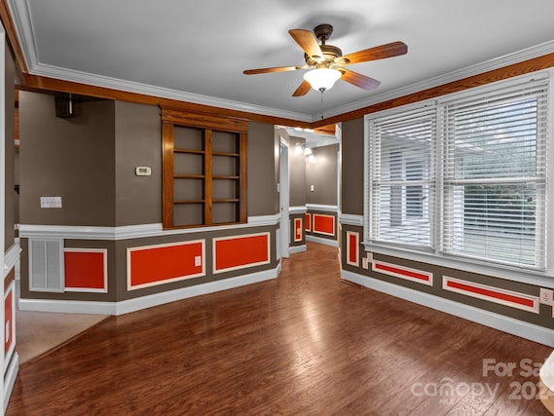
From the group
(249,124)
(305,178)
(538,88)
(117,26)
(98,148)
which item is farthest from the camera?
(305,178)

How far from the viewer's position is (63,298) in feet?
11.2

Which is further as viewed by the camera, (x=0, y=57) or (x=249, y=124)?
(x=249, y=124)

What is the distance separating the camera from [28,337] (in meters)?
2.80

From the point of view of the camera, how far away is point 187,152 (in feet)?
12.8

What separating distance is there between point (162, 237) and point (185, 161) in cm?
98

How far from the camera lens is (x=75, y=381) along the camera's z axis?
7.22 feet

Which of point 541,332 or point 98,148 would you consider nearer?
point 541,332

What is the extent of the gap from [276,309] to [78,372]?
74.8 inches

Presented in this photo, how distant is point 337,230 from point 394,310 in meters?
3.63

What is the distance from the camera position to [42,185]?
3.32m

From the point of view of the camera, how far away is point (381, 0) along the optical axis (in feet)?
6.70

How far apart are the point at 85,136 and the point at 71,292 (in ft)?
5.52

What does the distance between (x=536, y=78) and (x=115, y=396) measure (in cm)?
407

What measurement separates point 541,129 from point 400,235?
1.73 meters

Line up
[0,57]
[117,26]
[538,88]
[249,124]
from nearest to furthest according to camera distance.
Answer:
1. [0,57]
2. [117,26]
3. [538,88]
4. [249,124]

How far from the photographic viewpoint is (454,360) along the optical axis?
250 cm

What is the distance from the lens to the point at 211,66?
3.05 metres

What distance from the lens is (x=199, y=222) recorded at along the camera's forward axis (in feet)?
13.5

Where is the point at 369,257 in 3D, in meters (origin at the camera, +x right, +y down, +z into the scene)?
(1.23, 0.66, 4.28)

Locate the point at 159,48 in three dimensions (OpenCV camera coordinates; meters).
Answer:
(-0.99, -1.34, 2.66)

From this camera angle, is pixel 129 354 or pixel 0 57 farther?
pixel 129 354

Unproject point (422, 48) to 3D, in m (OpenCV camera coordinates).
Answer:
(1.23, -1.35, 2.72)
